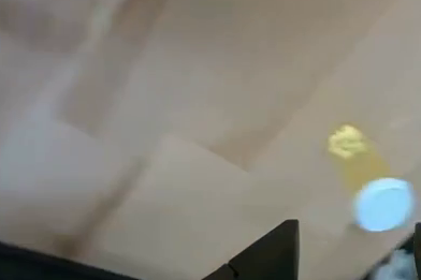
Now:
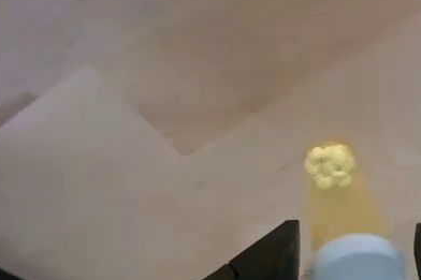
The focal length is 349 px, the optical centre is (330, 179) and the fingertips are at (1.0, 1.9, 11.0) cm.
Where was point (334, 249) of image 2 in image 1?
[363, 193]
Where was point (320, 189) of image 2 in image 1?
[344, 159]
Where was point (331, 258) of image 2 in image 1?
[365, 200]
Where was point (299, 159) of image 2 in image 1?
[324, 146]
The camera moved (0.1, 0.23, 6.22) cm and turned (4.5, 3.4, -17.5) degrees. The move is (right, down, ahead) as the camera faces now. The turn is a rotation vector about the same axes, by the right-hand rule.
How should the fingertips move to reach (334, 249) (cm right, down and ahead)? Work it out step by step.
Match in image 1: (363, 193)
Lens distortion: small
With the camera's turn undone = (363, 193) rotated by (-4.5, -3.4, 17.5) degrees = (333, 226)
Parallax in y = 226 − 249 = -23 px
Pixels from centre = 226 − 179 = 47 px
Depth = (focal length × move down − pixels from centre × move ahead) ÷ parallax = (349 × 0.23 − 47 × 6.22) ÷ (-23) = (80.27 − 292.34) ÷ (-23) = -212.07 ÷ (-23) = 9.2 cm
Right of the camera = (x − centre x) × depth ÷ focal length = (334 − 330) × 9.2 ÷ 349 = 0.1 cm
Down from the camera = (y − centre y) × depth ÷ focal length = (249 − 179) × 9.2 ÷ 349 = 1.8 cm
Offset = (right, down, depth) − fingertips = (0.1, 1.8, 9.2) − (1.0, 1.9, 11.0) = (-0.9, -0.1, -1.8) cm
Between the fingers? yes
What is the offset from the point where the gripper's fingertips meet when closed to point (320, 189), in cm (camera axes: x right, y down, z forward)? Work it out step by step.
Match in image 1: (344, 159)
Lens distortion: small
With the camera's turn undone = (344, 159) rotated by (-4.5, -3.4, 17.5) degrees = (325, 188)
Parallax in x = 325 − 320 = 5 px, too small to triangulate
Depth by eye ≈ 14.1 cm
Right of the camera = (x − centre x) × depth ÷ focal length = (320 − 330) × 14.1 ÷ 349 = -0.4 cm
Down from the camera = (y − centre y) × depth ÷ focal length = (189 − 179) × 14.1 ÷ 349 = 0.4 cm
Offset = (right, down, depth) − fingertips = (-0.4, 0.4, 14.1) − (1.0, 1.9, 11.0) = (-1.4, -1.5, 3.1) cm
Between the fingers? no
